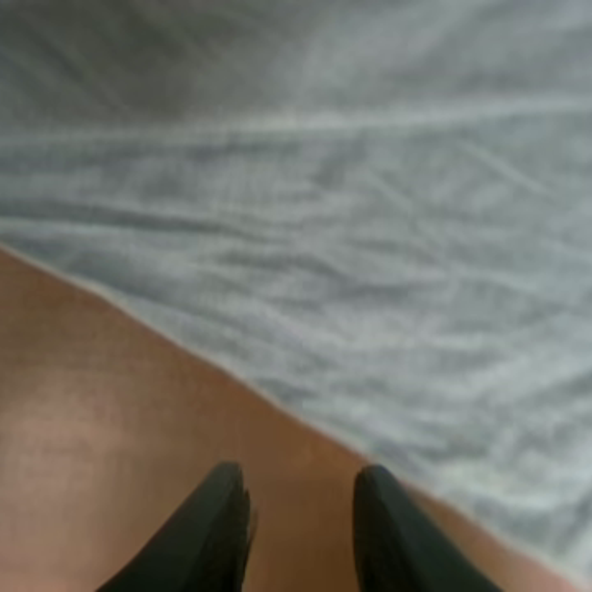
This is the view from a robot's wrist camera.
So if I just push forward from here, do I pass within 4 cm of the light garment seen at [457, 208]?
no
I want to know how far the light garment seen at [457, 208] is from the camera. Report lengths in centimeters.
approx. 17.5 cm
